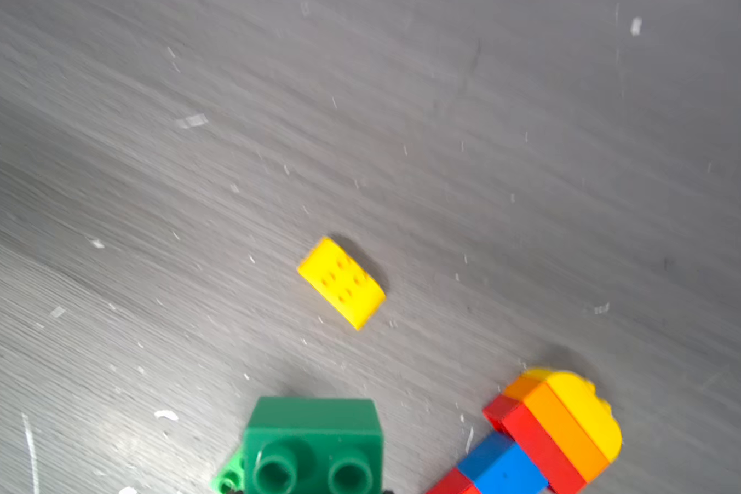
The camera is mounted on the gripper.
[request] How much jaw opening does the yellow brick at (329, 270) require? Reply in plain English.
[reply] I'd say 32 millimetres.
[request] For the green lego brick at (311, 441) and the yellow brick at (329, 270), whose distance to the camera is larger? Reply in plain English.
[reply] The yellow brick, by depth.
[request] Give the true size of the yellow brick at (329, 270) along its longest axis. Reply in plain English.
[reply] Maybe 60 millimetres.
